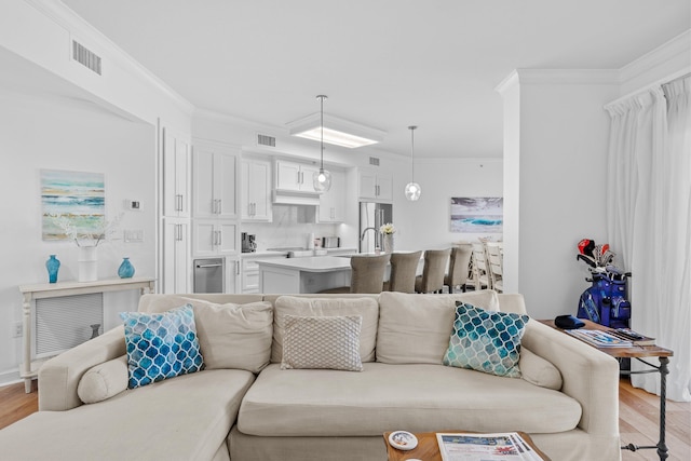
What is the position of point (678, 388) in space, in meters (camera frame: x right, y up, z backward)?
(2.46, -1.16, -2.86)

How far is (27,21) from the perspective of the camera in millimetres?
2330

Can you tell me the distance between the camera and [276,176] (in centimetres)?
581

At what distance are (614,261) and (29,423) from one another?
408 cm

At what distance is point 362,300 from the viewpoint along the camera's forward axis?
8.07 ft

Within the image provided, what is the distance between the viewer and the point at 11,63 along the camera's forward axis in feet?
7.93

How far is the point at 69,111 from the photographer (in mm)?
3545

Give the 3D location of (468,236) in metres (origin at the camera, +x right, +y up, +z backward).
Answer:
(2.48, -0.13, -7.84)

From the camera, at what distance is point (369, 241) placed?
7.24 metres

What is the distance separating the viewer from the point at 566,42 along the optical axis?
295cm

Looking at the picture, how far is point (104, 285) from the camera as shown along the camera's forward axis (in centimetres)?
346

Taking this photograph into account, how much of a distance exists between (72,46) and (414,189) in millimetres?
4134

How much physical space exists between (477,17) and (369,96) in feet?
5.56

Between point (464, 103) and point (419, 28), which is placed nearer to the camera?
point (419, 28)

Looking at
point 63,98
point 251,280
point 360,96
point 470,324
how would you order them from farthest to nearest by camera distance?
point 251,280, point 360,96, point 63,98, point 470,324

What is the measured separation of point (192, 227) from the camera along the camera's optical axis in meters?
4.74

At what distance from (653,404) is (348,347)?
239cm

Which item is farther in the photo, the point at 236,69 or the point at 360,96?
the point at 360,96

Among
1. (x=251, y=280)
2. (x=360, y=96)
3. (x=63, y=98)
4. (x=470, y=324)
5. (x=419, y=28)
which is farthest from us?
(x=251, y=280)

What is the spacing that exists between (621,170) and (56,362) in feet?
13.6

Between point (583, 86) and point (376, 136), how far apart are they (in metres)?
2.56

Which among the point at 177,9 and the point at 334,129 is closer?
the point at 177,9

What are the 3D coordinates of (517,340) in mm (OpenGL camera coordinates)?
(937, -599, -2105)
